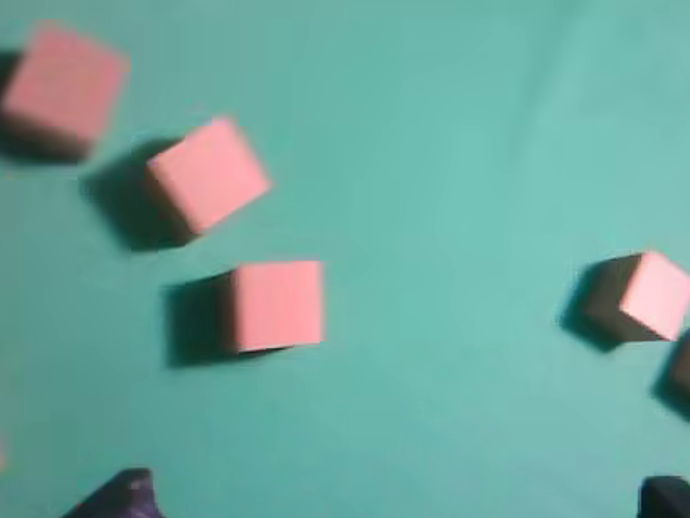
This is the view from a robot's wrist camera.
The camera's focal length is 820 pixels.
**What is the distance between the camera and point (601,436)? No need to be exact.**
~365 millimetres

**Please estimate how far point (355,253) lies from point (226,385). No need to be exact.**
~74 millimetres

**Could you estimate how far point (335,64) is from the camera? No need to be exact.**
~339 millimetres

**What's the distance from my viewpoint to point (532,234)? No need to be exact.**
~365 millimetres

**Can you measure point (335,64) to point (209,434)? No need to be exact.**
~154 millimetres

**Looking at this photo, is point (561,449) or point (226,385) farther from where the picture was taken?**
point (561,449)

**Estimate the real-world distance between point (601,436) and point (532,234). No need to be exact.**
~97 millimetres

